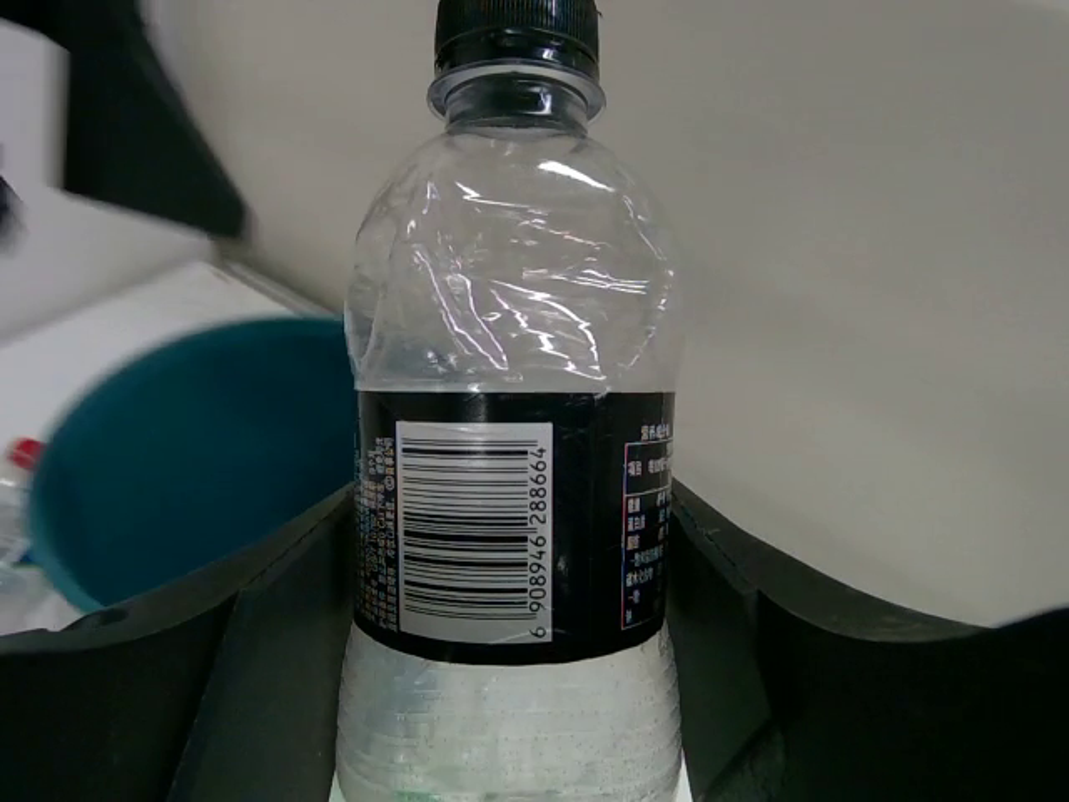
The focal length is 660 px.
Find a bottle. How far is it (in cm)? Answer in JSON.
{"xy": [513, 304], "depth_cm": 9.6}
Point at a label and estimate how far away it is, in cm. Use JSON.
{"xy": [513, 510], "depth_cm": 9.4}
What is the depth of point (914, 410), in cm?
56.4
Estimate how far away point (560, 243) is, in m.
0.099
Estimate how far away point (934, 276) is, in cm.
50.2
